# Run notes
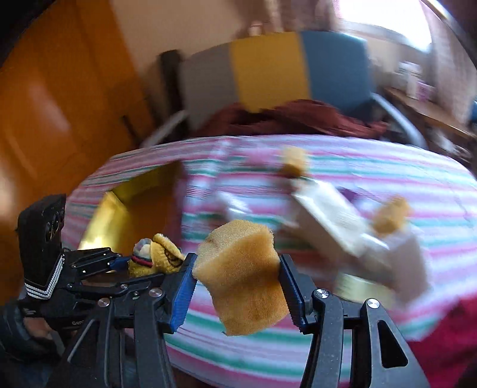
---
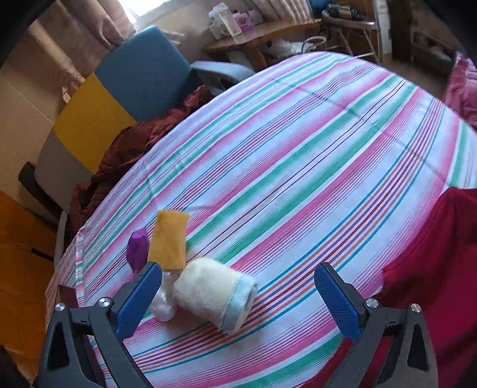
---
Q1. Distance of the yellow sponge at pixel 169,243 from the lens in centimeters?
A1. 16.0 cm

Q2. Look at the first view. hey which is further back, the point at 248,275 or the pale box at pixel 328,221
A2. the pale box at pixel 328,221

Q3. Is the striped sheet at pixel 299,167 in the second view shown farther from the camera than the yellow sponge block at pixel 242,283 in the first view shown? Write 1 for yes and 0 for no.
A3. 1

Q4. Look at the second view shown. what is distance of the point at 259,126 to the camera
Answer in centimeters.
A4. 26.3 cm

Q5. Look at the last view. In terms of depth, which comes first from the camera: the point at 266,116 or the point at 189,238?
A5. the point at 189,238

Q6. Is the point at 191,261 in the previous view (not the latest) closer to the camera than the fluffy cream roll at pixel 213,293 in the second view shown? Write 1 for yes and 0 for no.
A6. 1

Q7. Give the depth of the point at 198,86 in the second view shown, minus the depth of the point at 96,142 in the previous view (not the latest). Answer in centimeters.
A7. -14.4 cm

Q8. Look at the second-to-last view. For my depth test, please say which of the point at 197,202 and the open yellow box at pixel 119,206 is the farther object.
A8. the open yellow box at pixel 119,206

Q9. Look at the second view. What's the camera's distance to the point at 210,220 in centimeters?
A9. 22.3 cm

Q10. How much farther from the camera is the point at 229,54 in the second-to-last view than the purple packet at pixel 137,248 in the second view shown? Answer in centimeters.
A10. 52.3 cm

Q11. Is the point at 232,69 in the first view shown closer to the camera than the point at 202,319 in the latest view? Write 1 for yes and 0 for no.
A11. 0

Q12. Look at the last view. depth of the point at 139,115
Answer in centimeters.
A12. 70.4 cm

